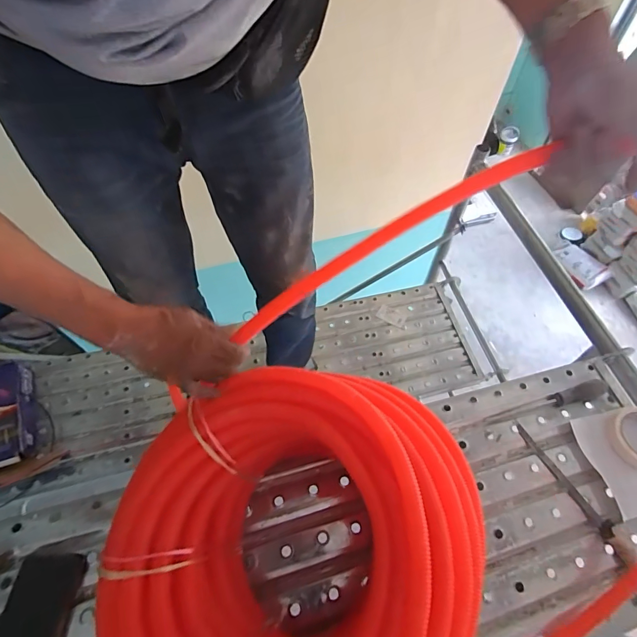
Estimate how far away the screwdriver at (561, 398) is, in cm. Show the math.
Edge pixels: (525, 411), (604, 382)
Actual size across the view ≈ 15.2 cm
Apparent size = √((604 − 525)² + (411 − 382)²) = 84 px
Focal length ≈ 390 px
Distance = focal length × actual size / apparent size = 390 × 15.2 / 84 = 70.6 cm
